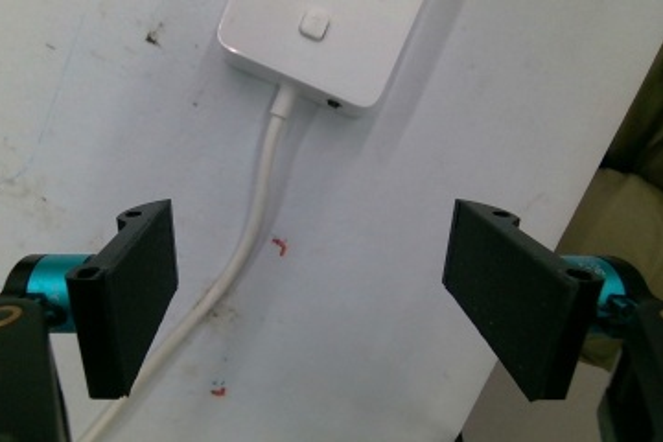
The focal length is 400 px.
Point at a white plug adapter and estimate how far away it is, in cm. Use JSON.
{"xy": [323, 45], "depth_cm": 19.1}
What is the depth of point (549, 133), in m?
0.22
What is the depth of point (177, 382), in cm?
24.1
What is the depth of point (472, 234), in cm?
10.0
